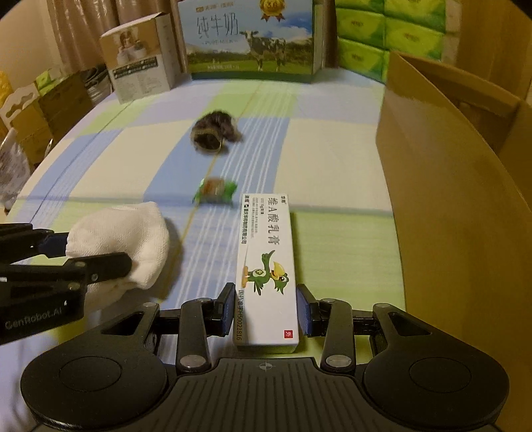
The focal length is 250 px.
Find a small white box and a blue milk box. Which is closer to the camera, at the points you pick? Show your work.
Small white box: pixel (265, 324), depth ≈ 12.2 cm
Blue milk box: pixel (259, 39), depth ≈ 36.2 cm
Comparison: 12.2 < 36.2
Closer to the camera: small white box
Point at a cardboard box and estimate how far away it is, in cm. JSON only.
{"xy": [139, 50], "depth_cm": 35.6}
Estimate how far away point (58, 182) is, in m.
0.297
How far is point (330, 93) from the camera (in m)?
0.382
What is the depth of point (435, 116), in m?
0.116
